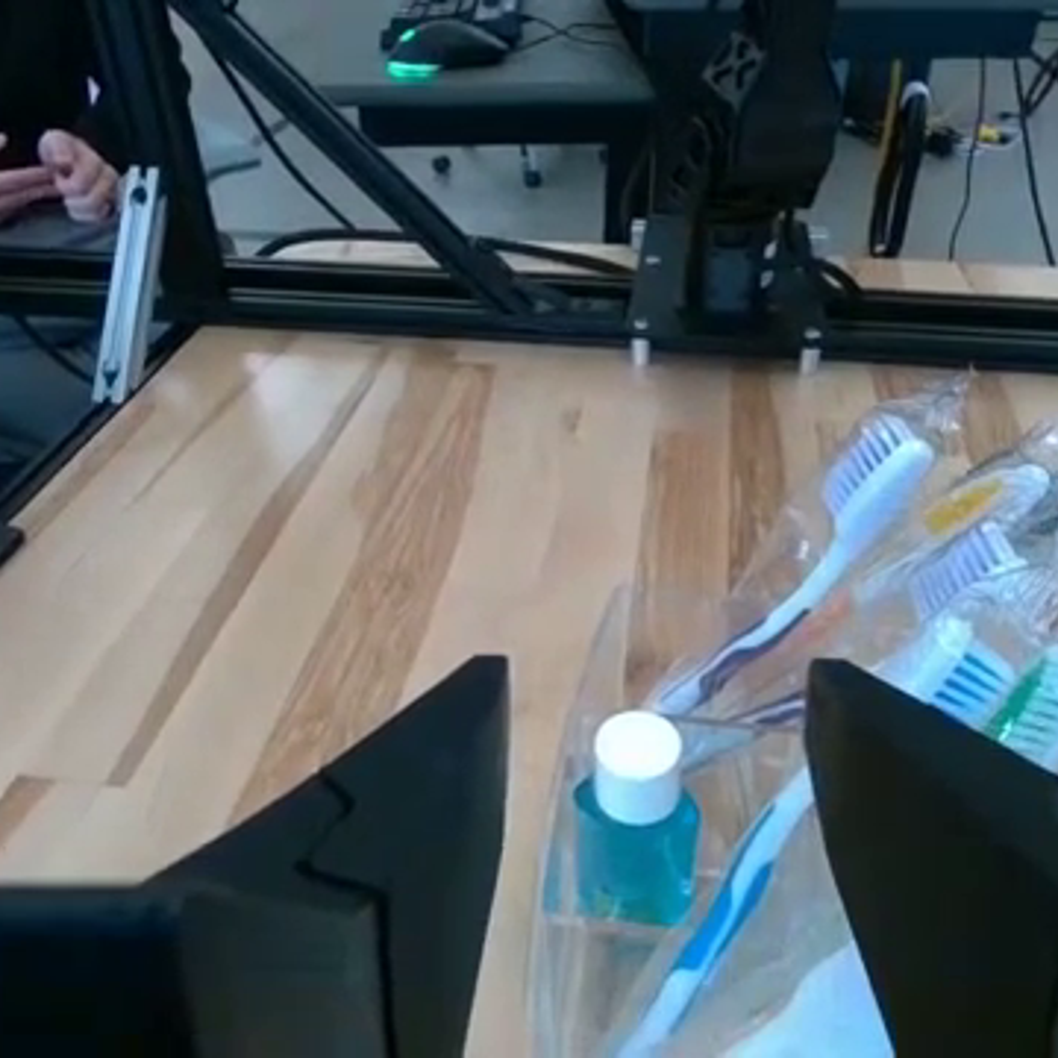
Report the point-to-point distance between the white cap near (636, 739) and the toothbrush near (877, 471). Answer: 4 inches
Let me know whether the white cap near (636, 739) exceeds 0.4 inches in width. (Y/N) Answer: Y
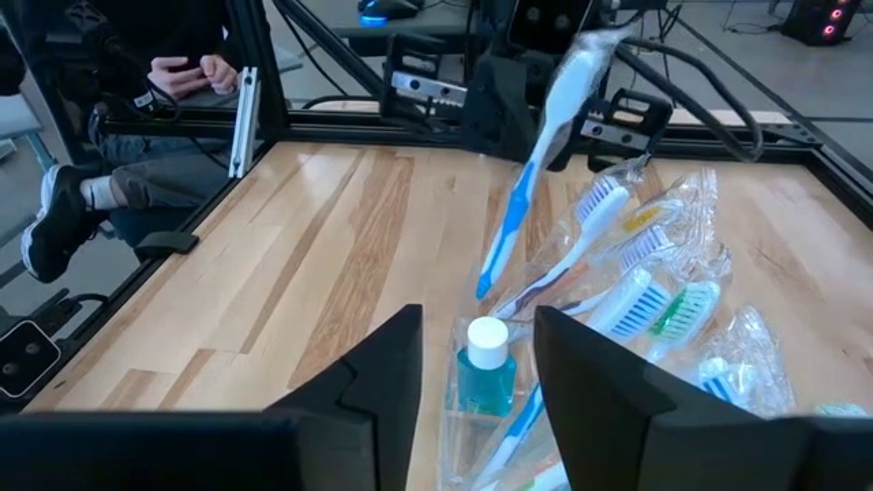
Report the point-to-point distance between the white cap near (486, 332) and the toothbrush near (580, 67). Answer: 5 inches
